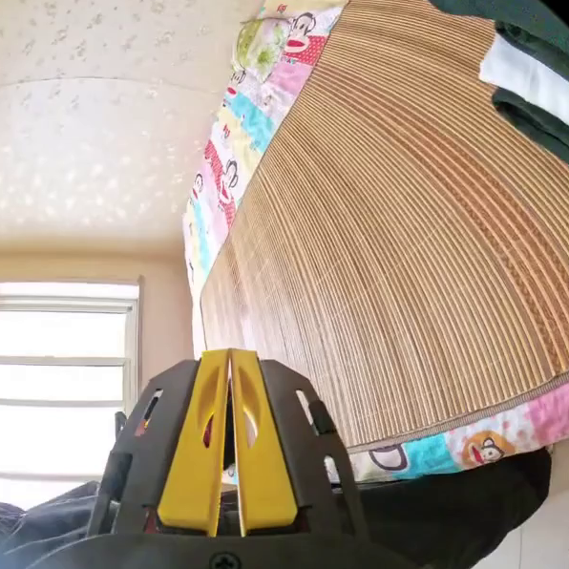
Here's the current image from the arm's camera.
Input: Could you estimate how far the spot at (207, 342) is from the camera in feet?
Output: 4.0 feet
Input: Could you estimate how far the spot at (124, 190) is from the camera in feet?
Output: 5.3 feet
